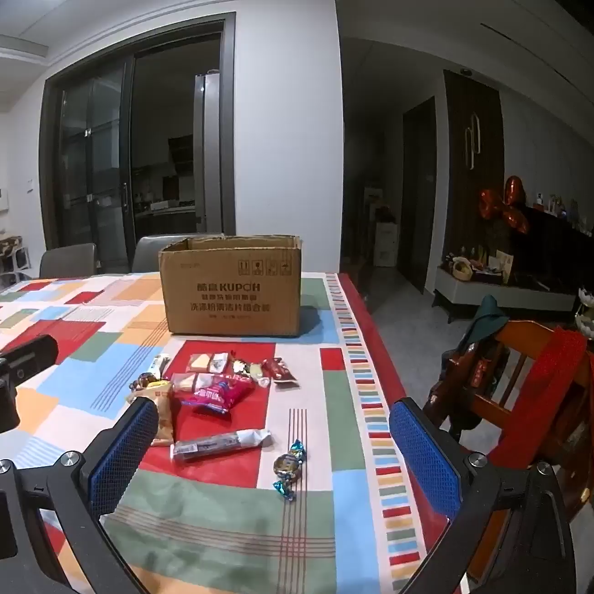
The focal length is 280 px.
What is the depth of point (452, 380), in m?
0.411
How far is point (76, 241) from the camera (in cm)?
173.8
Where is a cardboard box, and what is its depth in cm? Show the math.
Position in the image: (223, 285)
Opposite edges: (161, 285), (300, 285)
Size in the image = 300 - 161 = 139 px
Physical size ≈ 23.2 cm
Distance from the camera = focal length × physical size / size in the image = 280 × 23.2 / 139 = 46.7 cm
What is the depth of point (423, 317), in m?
2.196
